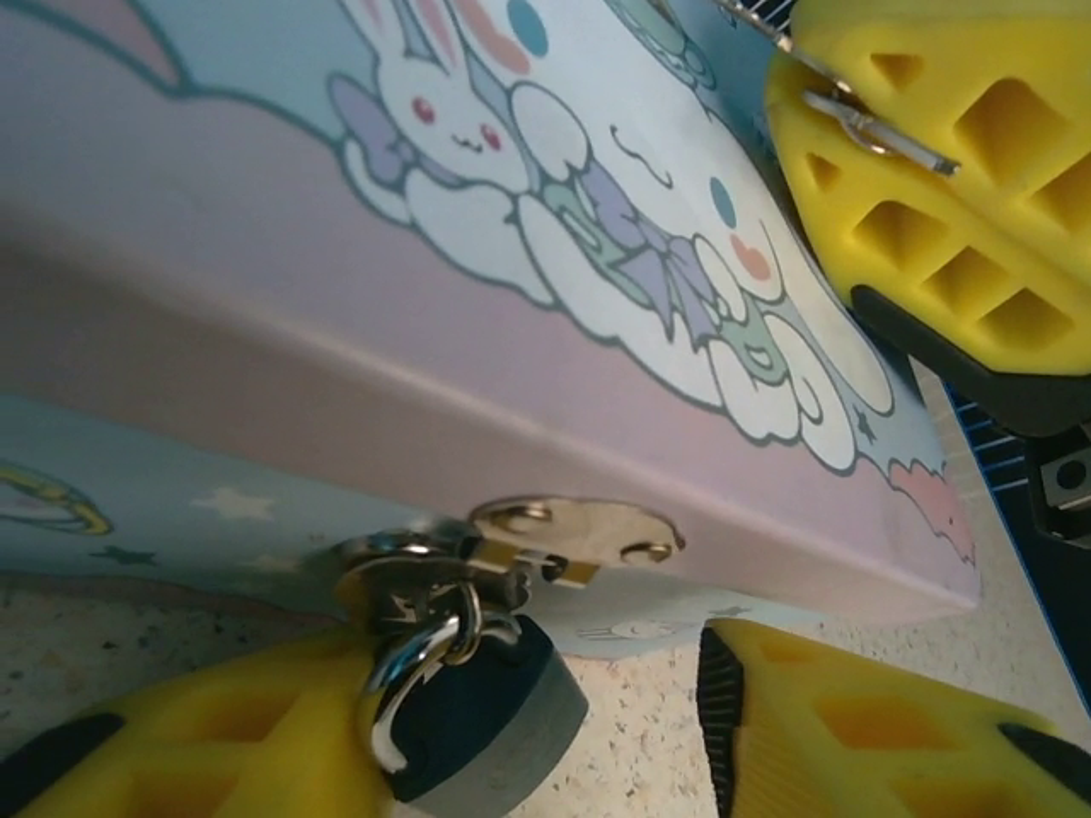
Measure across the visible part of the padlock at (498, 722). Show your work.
Physical size ~ 2.5 cm
Edges: (389, 782), (575, 681)
Apparent size = sqrt((575 - 389)**2 + (782 - 681)**2) = 212 px
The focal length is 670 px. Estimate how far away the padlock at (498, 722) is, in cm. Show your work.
Distance = focal length * physical size / apparent size = 670 * 2.5 / 212 = 7.9 cm
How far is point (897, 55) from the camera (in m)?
0.08
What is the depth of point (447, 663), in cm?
7.7
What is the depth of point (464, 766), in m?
0.07
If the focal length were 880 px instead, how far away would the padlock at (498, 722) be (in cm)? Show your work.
Distance = focal length * physical size / apparent size = 880 * 2.5 / 212 = 10.4 cm
